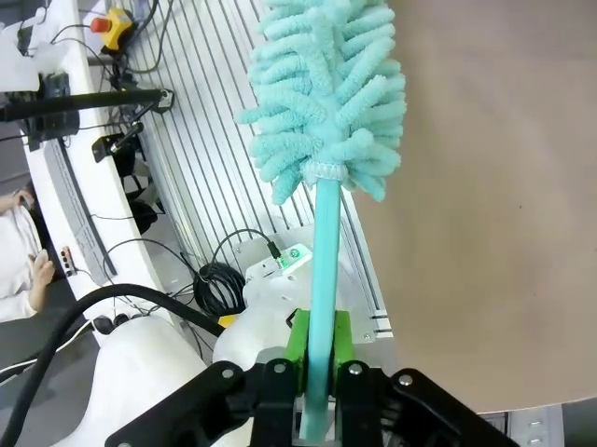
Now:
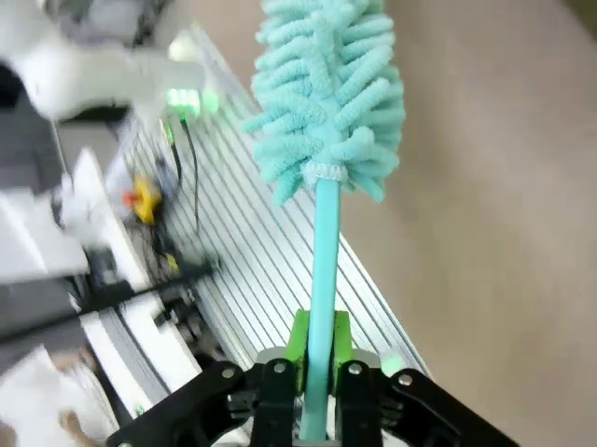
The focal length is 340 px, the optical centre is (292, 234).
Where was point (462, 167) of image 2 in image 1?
[427, 16]
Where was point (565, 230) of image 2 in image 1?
[532, 117]
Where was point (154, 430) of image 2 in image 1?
on the gripper
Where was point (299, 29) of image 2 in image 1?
moved
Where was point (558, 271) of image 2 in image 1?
[514, 160]
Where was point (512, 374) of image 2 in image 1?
[438, 266]
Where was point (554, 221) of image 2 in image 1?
[521, 102]
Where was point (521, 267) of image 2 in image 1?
[473, 142]
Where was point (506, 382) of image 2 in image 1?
[429, 273]
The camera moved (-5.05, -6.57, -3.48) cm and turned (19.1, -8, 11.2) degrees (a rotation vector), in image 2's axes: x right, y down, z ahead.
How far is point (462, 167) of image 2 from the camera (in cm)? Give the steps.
Match in image 1: (427, 16)
Lens distortion: too large to triangulate
Depth ≈ 33.5 cm
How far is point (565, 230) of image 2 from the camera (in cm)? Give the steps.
Match in image 1: (532, 117)
Lens distortion: too large to triangulate
Depth ≈ 27.5 cm
